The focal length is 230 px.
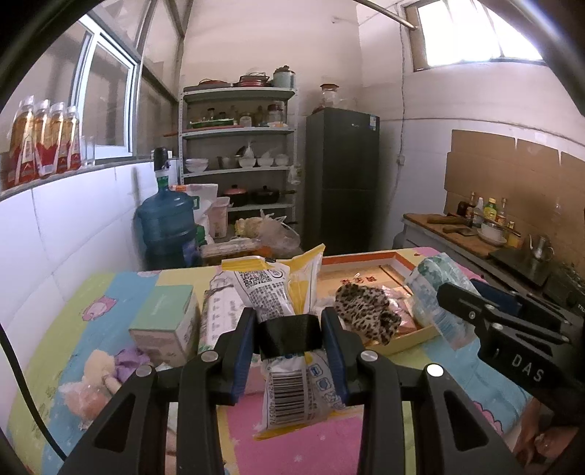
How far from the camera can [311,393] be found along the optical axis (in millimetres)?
88

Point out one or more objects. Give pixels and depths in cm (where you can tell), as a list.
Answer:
- counter [451,238]: 84.7 cm
- bagged plush toy [99,380]
- blue water jug [167,227]
- dark fridge [341,176]: 181.1 cm
- green box [163,317]: 21.3 cm
- leopard-print cloth [365,311]: 24.9 cm

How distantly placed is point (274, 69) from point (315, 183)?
4.347ft

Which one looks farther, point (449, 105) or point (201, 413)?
point (449, 105)

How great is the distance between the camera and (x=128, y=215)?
0.72 metres

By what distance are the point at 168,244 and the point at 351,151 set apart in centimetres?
159.5

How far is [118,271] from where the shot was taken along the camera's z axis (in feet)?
1.98

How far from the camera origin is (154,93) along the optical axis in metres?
1.14

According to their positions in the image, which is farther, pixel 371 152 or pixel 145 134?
pixel 371 152

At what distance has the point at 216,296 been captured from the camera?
0.27 metres

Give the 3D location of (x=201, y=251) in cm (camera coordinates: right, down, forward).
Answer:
(-40.0, -1.6, 95.4)

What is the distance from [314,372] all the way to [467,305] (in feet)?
0.34

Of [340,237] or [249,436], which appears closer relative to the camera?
[249,436]

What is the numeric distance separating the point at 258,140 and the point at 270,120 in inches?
9.03

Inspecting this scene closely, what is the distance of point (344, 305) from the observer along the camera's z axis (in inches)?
11.30

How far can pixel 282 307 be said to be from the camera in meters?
0.11

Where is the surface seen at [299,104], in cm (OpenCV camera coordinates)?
(9.8, -155.7, 193.3)

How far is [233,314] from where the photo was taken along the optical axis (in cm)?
23.7
